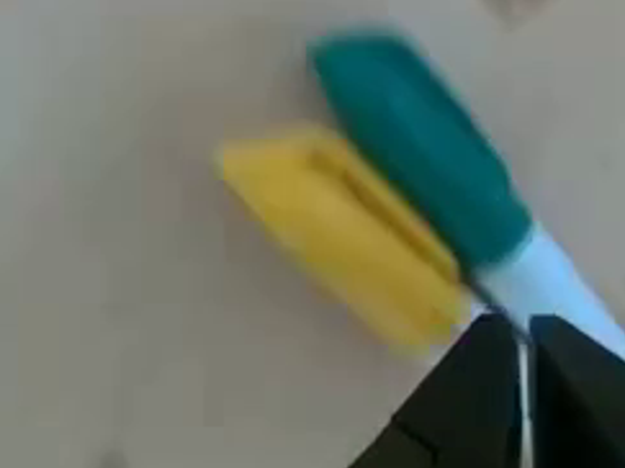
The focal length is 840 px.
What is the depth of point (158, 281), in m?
0.115
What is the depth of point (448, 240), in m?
0.119
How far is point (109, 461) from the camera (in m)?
0.117
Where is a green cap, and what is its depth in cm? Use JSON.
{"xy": [428, 150], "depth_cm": 11.6}
